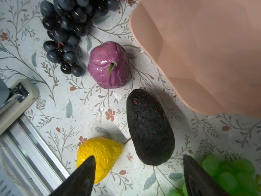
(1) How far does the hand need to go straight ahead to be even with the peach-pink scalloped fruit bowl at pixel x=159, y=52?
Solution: 77 millimetres
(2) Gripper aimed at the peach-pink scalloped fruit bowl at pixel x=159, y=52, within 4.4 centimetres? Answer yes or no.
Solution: No
